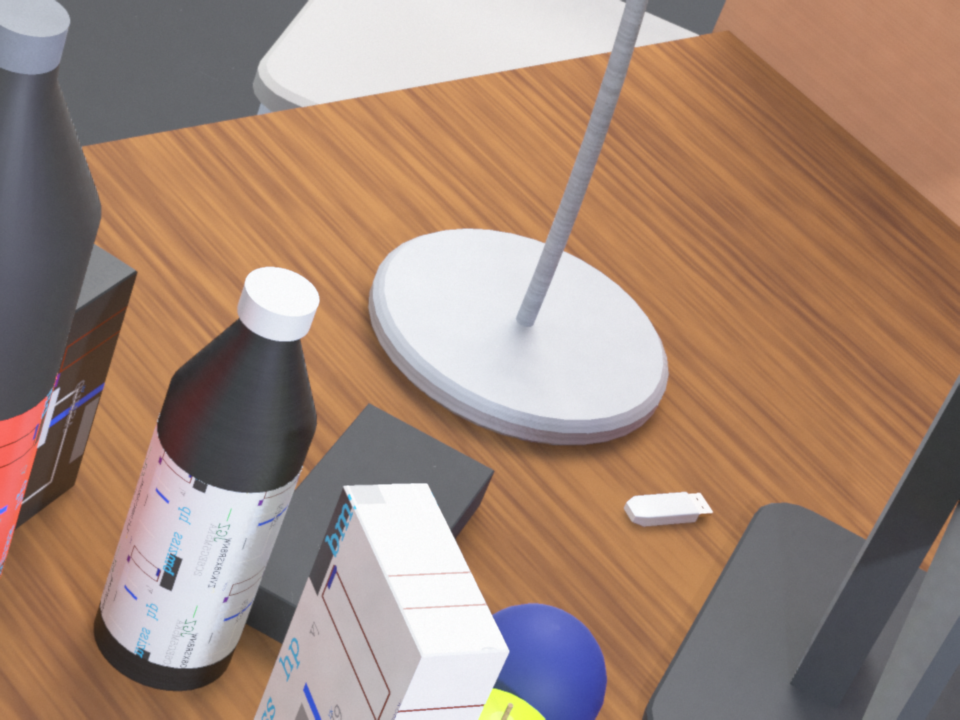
Q1. Depth to the ball near [551, 662], please. (Unit: centimetres)
A1. Close to 107.4 centimeters.

Q2. Camera-to-bottle near [212, 493] range in centimetres?
A2. Roughly 100.7 centimeters.

Q3. what depth is the point at [951, 442] at
(Unit: centimetres)
A3. Looks like 109.7 centimeters.

Q4. How far is it from the bottle near [212, 493] over to the plug near [666, 509] in centimetres?
A4. Close to 33.6 centimeters.

